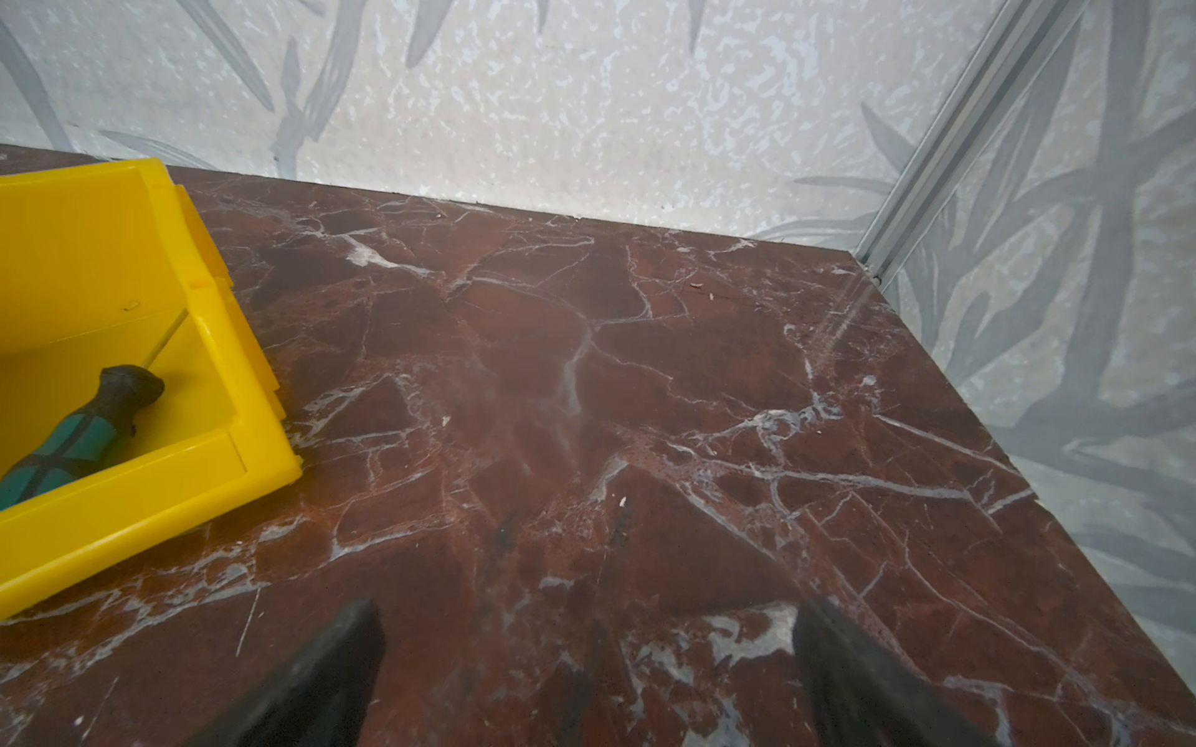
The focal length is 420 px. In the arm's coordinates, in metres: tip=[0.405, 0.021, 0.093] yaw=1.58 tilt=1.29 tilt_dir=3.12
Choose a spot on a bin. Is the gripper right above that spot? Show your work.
Bin: at (130, 497)
Going straight down, the gripper lands at: (562, 707)
Offset right in the picture ≈ -0.157 m
Offset up in the picture ≈ 0.043 m
Picture right, in the arm's axes = (cos(yaw), sin(yaw)) = (cos(1.58), sin(1.58)) = (-0.009, 1.000)
Picture up, in the arm's axes = (-sin(yaw), cos(yaw)) = (-1.000, -0.009)
Move = offset right · picture right + offset up · picture up = -0.157 · (-0.009, 1.000) + 0.043 · (-1.000, -0.009) = (-0.042, -0.157) m
Target = tip + move = (0.405, 0.021) + (-0.042, -0.157) = (0.363, -0.136) m
Length of the move = √((-0.042)² + (-0.157)²) = 0.163 m
Lined up (within 0.02 m)? 0.163 ≥ 0.02, so no
